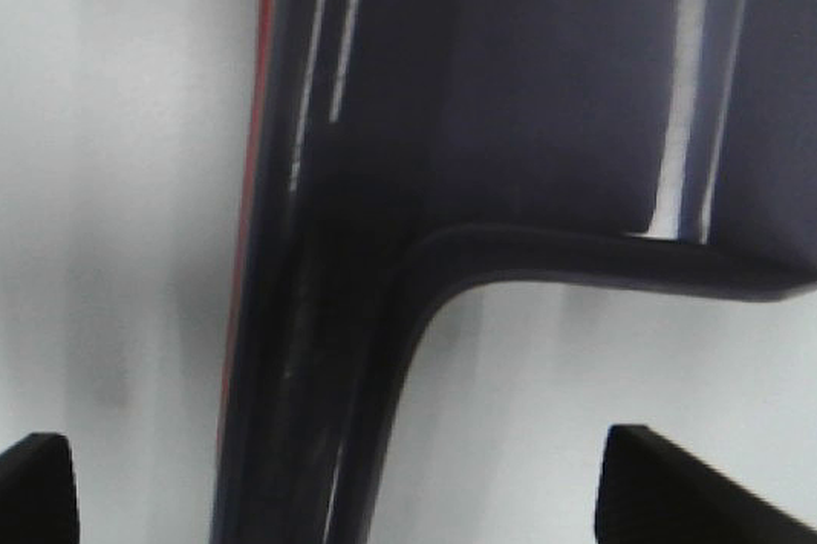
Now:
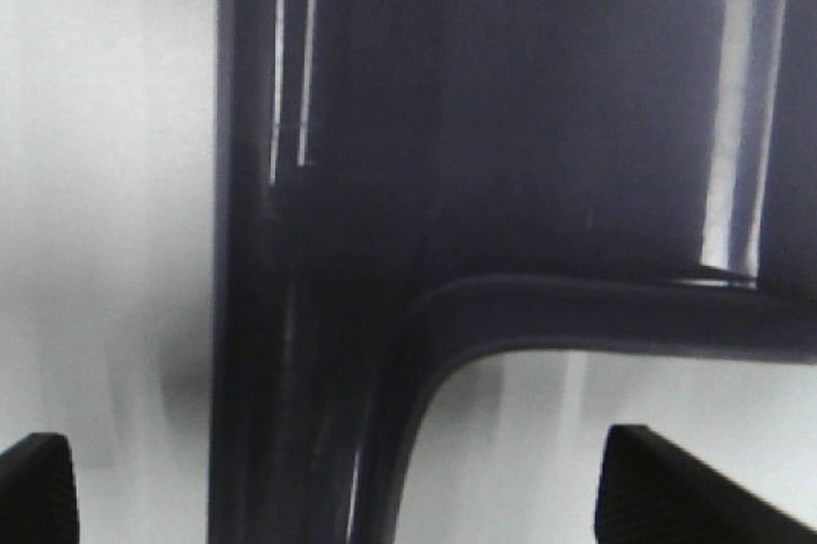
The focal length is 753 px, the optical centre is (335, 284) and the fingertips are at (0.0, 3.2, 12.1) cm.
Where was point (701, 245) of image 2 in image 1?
[657, 204]
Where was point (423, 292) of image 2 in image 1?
[415, 240]
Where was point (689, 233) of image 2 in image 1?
[646, 193]
